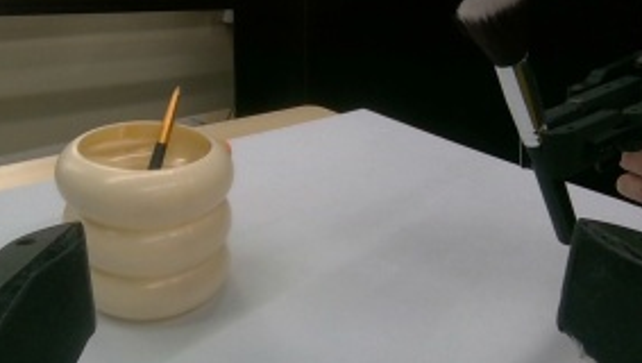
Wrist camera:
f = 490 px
The thin brush at (164, 130) — depth? Tell me briefly. Answer: Maybe 12.3 inches.
Give me the depth of the holder at (144, 216). Tell me briefly. Answer: The holder at (144, 216) sits about 10.0 inches away.
Point (53, 343) further away than point (91, 252)? Answer: No.
is point (110, 134) closer than 20 inches to the camera Answer: Yes.
What's the camera depth reading for point (404, 191)? Tell me briefly. Answer: The camera is 19.7 inches from point (404, 191).
Tell me how far into the scene point (17, 69) sits, measured from the camera. Tell me briefly. Answer: That's 54.2 inches.
